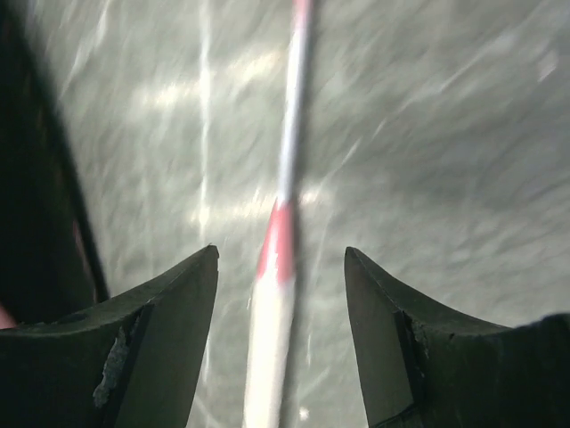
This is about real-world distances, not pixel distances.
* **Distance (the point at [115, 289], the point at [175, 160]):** 121 mm
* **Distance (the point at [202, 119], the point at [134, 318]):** 136 mm
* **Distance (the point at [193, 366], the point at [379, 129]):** 130 mm
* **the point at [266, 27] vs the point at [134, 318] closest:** the point at [134, 318]
